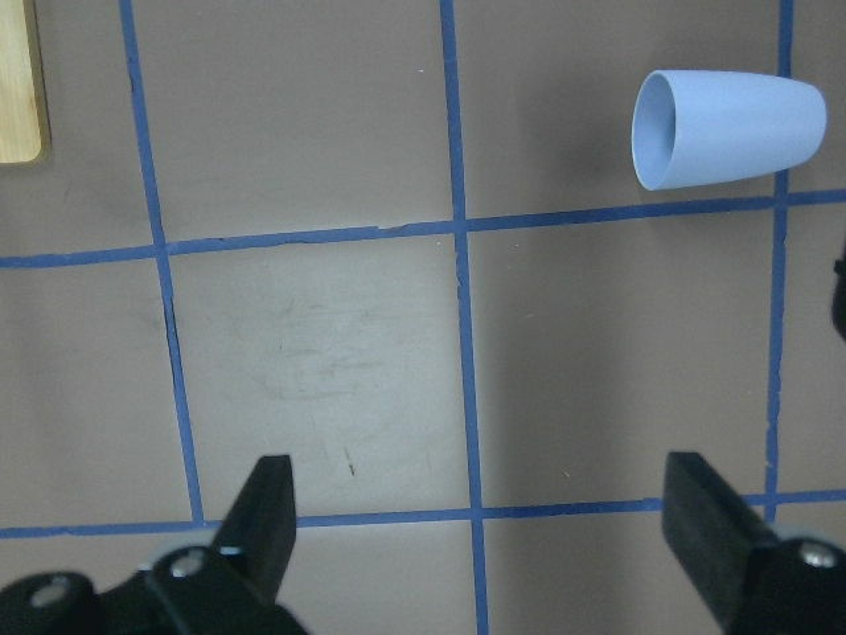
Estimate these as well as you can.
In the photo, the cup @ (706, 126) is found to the right of the gripper.
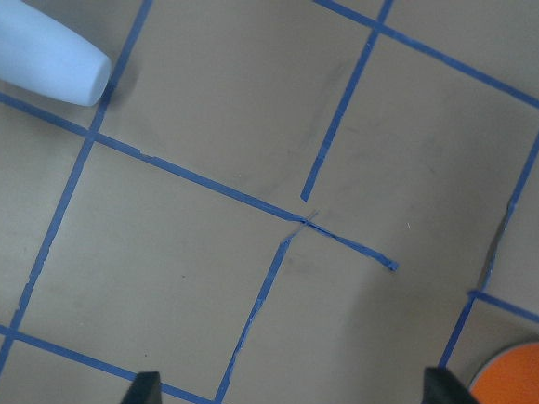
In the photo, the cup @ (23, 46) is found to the left of the gripper.
